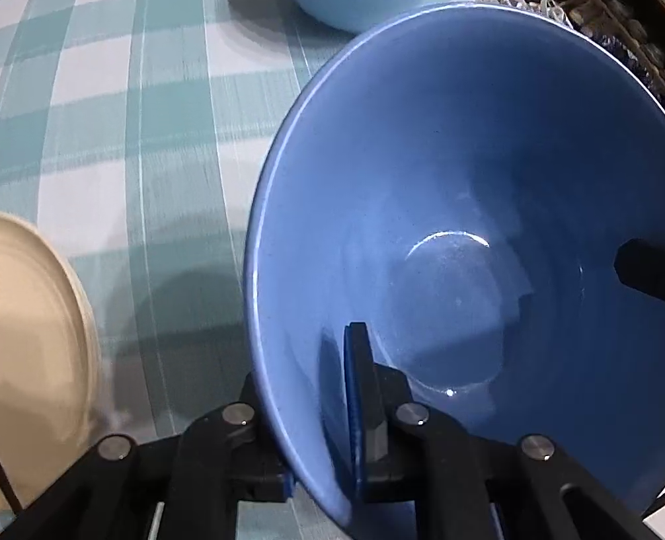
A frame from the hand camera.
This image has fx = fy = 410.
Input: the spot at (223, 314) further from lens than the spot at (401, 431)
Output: Yep.
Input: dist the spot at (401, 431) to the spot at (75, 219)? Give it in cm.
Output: 27.8 cm.
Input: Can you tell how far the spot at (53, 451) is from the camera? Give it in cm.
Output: 19.7 cm.
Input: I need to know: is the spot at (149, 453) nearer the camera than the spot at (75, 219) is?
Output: Yep.
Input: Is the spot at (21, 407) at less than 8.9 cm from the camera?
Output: Nope.
